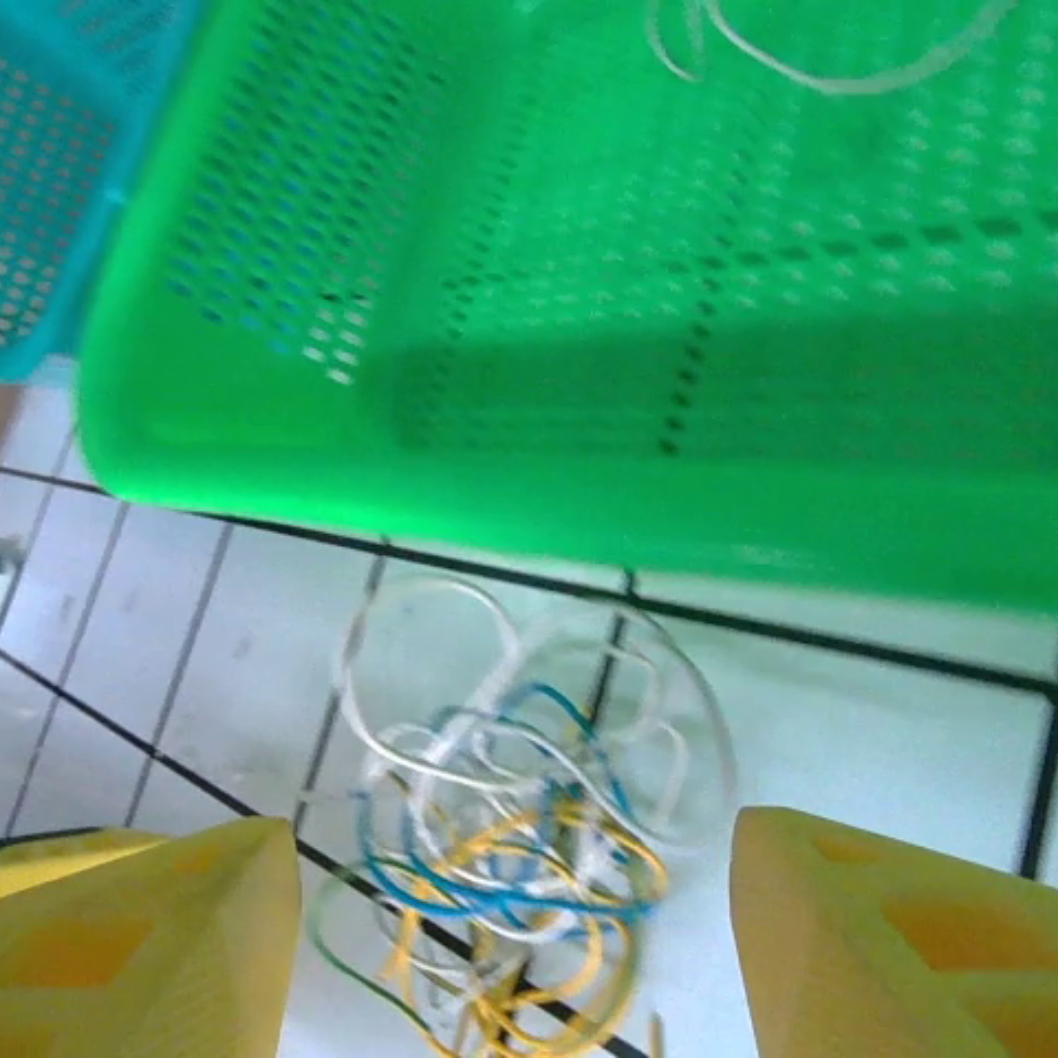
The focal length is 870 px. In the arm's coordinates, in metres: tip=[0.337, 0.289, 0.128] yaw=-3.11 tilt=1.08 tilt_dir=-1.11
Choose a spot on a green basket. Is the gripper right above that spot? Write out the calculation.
Green basket: at (470, 276)
Going straight down, the gripper lands at: (865, 906)
Gap right in the picture ≈ -0.087 m
Gap up in the picture ≈ 0.207 m
Picture right, in the arm's axes = (cos(yaw), sin(yaw)) = (cos(-3.11), sin(-3.11)) = (-1.000, -0.032)
Picture up, in the arm's axes = (-sin(yaw), cos(yaw)) = (0.032, -1.000)
Move = gap right × picture right + gap up × picture up = -0.087 × (-1.000, -0.032) + 0.207 × (0.032, -1.000) = (0.094, -0.204) m
New position = tip + move = (0.337, 0.289) + (0.094, -0.204) = (0.431, 0.085) m
Length of the move = √(0.094² + (-0.204)²) = 0.225 m
Lined up (within 0.02 m)? 0.225 ≥ 0.02, so no
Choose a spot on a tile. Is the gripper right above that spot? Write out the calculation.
Tile: at (155, 574)
Going straight down, the gripper lands at: (865, 906)
Gap right in the picture ≈ -0.280 m
Gap up in the picture ≈ 0.155 m
Picture right, in the arm's axes = (cos(yaw), sin(yaw)) = (cos(-3.11), sin(-3.11)) = (-1.000, -0.032)
Picture up, in the arm's axes = (-sin(yaw), cos(yaw)) = (0.032, -1.000)
Move = gap right × picture right + gap up × picture up = -0.280 × (-1.000, -0.032) + 0.155 × (0.032, -1.000) = (0.285, -0.146) m
New position = tip + move = (0.337, 0.289) + (0.285, -0.146) = (0.622, 0.143) m
Length of the move = √(0.285² + (-0.146)²) = 0.320 m
Lined up (within 0.02 m)? 0.320 ≥ 0.02, so no
